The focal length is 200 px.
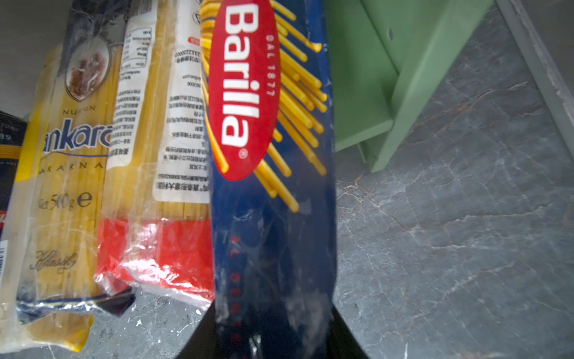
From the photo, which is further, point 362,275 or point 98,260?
point 362,275

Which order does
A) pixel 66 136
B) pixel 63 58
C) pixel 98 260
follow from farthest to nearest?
pixel 63 58 > pixel 66 136 > pixel 98 260

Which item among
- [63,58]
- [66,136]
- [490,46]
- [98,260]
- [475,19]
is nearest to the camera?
[475,19]

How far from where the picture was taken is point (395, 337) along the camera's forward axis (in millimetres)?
188

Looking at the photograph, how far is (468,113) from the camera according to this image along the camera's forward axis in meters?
0.197

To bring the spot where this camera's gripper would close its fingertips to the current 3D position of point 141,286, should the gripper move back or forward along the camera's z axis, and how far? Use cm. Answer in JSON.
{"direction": "forward", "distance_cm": 2.3}

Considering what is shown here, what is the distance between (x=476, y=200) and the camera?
0.603ft

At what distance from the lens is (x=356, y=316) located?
0.202 metres

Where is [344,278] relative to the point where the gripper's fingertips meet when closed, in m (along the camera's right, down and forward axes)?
(0.075, 0.047, 0.118)

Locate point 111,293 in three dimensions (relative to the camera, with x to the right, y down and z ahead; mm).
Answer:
(-105, 69, 129)

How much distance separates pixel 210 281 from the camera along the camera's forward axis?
0.109m

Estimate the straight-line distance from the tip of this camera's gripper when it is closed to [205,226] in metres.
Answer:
0.049

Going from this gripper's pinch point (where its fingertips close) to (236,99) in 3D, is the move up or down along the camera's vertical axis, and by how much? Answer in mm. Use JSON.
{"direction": "up", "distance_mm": 77}

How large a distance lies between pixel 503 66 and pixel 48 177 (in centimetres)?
40.0

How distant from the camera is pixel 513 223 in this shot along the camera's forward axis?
0.173 metres

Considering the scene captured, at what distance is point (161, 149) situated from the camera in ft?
0.381

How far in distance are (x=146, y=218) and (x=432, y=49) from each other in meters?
0.140

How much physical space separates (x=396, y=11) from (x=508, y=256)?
0.212m

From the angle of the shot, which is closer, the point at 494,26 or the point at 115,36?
the point at 115,36

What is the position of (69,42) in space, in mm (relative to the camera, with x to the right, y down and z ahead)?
(-177, -111, 173)

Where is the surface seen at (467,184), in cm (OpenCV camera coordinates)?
(18.1, 0.4, 18.8)

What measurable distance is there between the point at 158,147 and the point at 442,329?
0.871 ft

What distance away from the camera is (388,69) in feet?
0.355

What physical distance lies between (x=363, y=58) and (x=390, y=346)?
0.232 meters

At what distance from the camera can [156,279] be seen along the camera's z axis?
0.109 m

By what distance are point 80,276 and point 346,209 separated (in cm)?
22.5
